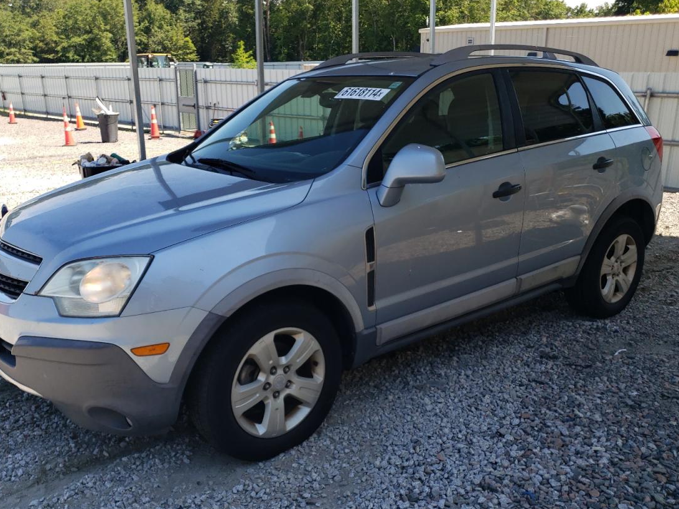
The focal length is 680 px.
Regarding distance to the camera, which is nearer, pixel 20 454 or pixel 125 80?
pixel 20 454

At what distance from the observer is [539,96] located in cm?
444

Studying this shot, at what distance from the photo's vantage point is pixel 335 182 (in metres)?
3.39

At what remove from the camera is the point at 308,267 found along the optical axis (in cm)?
318

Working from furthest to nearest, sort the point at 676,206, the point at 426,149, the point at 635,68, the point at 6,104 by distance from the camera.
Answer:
1. the point at 6,104
2. the point at 635,68
3. the point at 676,206
4. the point at 426,149

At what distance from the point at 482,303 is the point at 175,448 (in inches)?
77.5

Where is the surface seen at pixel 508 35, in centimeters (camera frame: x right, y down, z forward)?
(543, -704, 2198)

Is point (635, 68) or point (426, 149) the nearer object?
point (426, 149)

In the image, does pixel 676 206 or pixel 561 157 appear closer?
pixel 561 157

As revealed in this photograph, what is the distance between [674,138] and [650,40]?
35.1 ft

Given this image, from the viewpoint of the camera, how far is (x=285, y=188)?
3.33 metres

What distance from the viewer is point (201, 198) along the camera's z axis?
3.32 m

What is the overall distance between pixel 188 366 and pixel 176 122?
61.1ft

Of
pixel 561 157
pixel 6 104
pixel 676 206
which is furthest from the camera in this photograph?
pixel 6 104

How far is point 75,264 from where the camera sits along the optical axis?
2.88 m

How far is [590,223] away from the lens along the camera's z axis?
4.69m

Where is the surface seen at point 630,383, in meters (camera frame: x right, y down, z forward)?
(1.78, 0.79, 4.16)

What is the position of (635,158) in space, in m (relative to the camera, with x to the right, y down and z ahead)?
(2.14, -0.69, 4.95)

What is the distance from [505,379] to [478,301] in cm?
54

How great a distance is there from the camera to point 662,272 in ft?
21.5

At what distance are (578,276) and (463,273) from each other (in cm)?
141

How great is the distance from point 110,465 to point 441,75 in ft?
8.94

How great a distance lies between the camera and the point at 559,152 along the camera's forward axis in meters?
4.40
